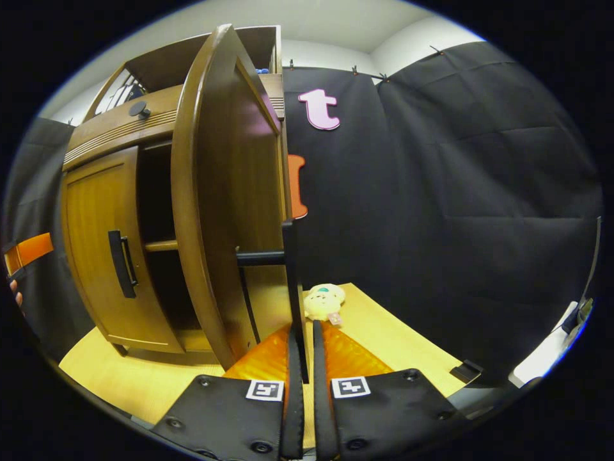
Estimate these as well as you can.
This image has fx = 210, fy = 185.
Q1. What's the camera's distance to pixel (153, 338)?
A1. 301 millimetres.

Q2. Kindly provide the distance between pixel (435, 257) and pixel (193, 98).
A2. 942 millimetres.

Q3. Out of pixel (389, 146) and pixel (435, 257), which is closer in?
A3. Pixel (435, 257).

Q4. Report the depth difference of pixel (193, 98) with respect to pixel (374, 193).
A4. -812 millimetres.

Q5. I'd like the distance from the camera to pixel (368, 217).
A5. 905 millimetres.

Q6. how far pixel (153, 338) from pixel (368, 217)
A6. 937 millimetres.

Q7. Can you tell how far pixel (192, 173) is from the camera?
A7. 94 millimetres.

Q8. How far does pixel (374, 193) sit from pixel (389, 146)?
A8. 300 millimetres.

